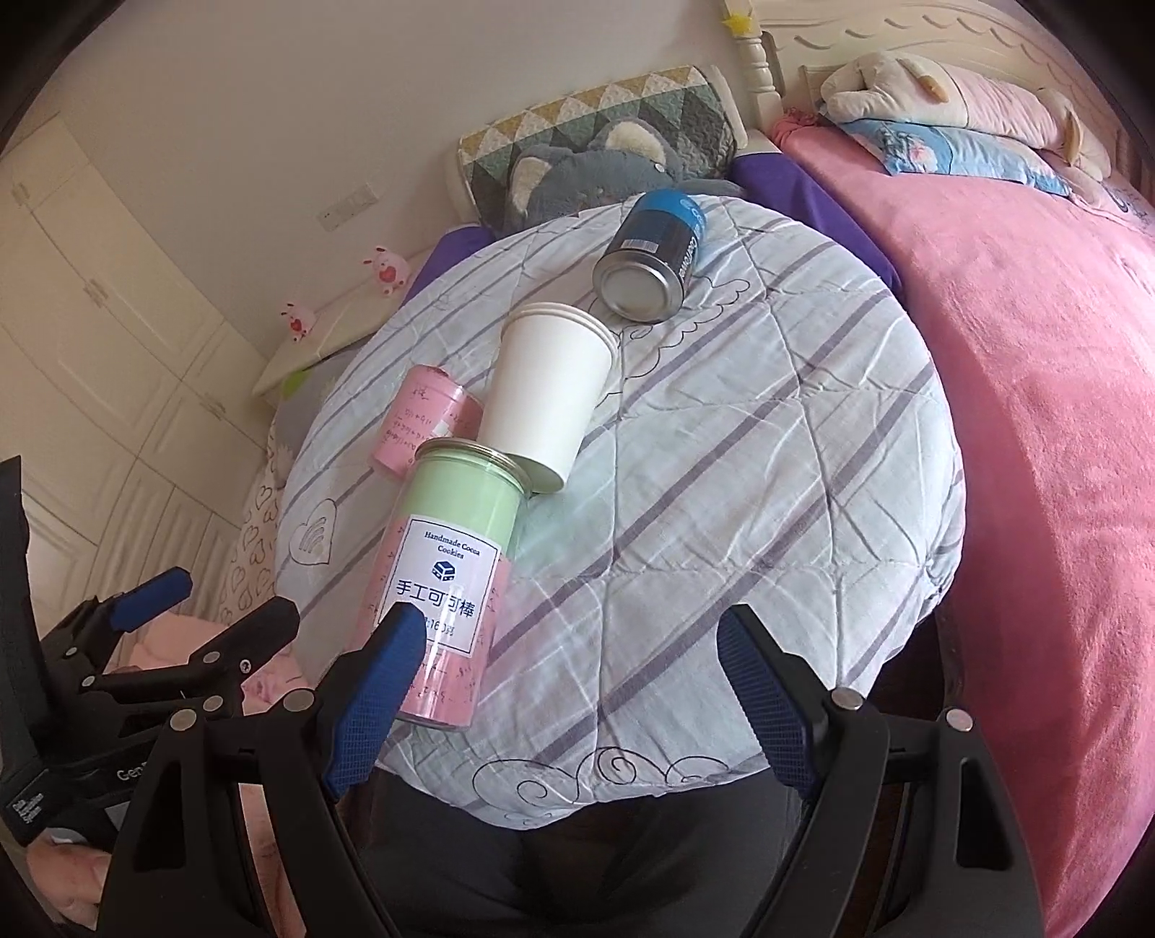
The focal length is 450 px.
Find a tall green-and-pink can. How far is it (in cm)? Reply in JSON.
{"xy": [452, 585], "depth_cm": 18.3}
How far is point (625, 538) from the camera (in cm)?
22.0
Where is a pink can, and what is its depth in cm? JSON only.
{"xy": [423, 426], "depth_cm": 25.4}
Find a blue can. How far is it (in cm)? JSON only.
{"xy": [657, 250], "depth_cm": 25.6}
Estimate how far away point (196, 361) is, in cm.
138.0
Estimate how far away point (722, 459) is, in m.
0.219
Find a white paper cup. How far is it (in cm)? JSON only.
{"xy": [549, 394], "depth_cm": 22.8}
